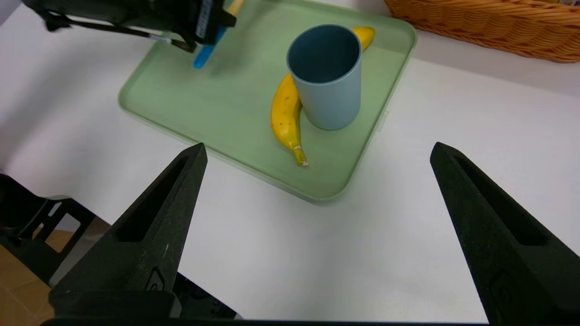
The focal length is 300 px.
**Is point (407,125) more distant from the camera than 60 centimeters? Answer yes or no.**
No.

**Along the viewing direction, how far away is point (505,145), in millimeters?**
About 314 millimeters.

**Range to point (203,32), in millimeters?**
About 284 millimeters.

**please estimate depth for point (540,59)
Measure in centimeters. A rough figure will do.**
About 34 centimeters.

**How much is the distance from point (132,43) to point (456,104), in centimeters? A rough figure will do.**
About 51 centimeters.

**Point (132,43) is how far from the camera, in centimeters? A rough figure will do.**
About 50 centimeters.

